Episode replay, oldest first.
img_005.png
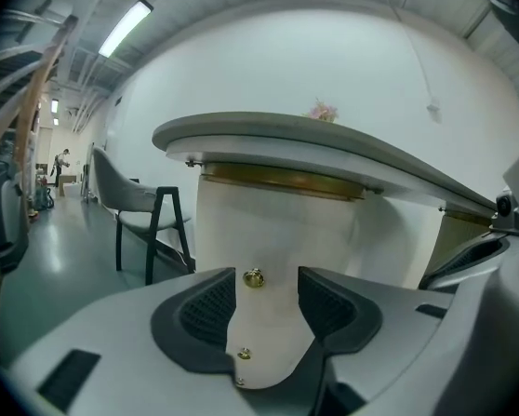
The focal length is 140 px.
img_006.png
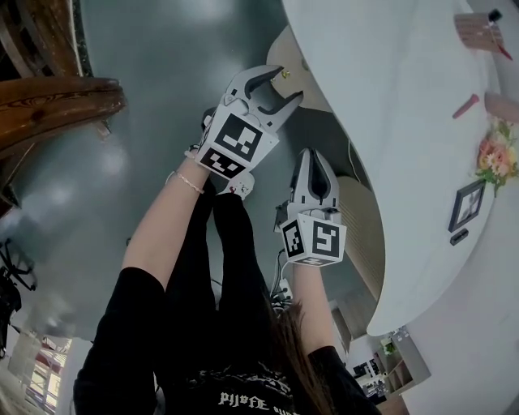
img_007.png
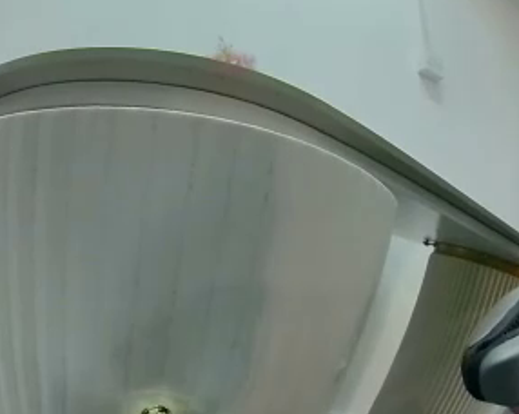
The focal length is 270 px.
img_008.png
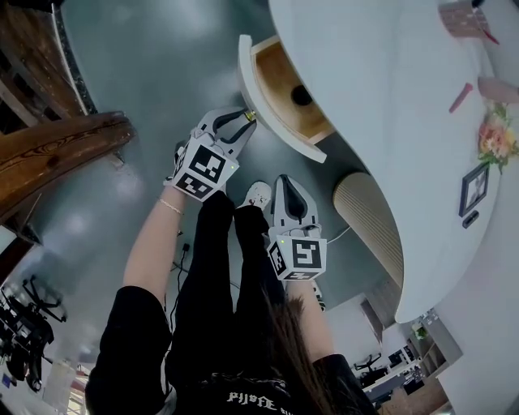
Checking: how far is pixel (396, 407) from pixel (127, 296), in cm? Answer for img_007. 78.9
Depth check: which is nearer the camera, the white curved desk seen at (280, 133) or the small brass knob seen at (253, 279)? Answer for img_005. white curved desk
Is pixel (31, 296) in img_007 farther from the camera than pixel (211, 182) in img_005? no
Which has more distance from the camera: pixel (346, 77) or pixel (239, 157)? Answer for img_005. pixel (346, 77)
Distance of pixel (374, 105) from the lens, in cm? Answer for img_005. 50.0
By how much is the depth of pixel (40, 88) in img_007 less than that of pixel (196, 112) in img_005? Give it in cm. 72.1
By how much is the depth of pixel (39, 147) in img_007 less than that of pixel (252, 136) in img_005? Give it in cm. 3.0
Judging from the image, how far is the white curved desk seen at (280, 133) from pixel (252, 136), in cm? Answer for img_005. 2.4
